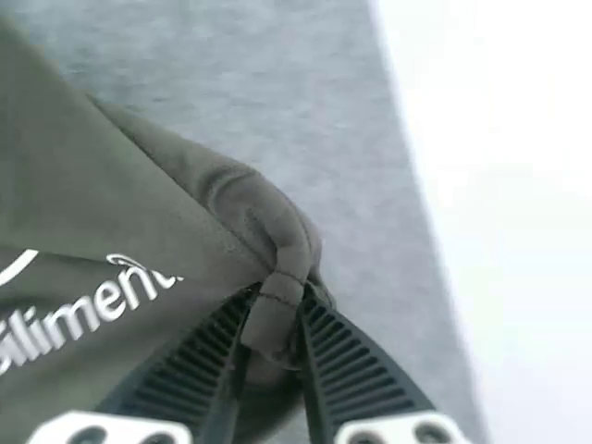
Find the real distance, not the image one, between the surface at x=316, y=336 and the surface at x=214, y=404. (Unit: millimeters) 31 mm
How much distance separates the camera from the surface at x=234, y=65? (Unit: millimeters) 281 mm
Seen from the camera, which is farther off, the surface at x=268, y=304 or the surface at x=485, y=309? the surface at x=485, y=309
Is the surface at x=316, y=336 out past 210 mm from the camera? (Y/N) N
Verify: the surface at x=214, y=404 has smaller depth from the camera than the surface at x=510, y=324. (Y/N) Y
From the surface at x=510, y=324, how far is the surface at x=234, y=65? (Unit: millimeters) 312 mm
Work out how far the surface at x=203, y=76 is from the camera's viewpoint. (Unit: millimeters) 269 mm
